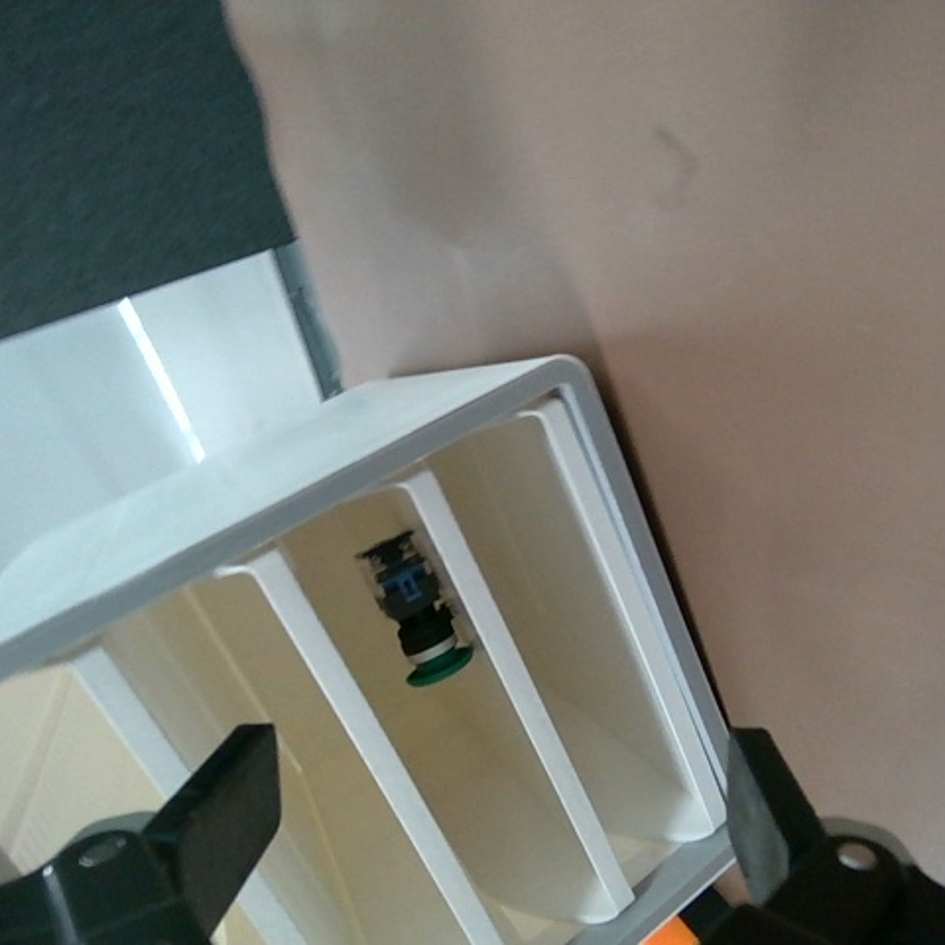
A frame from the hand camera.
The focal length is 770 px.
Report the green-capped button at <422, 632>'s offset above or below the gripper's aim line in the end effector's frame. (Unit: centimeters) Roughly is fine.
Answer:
Go 4 centimeters down.
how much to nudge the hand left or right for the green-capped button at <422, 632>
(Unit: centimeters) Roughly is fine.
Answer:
That's 6 centimeters left.
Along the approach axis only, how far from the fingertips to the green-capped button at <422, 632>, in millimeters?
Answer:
Estimated 236 millimeters.
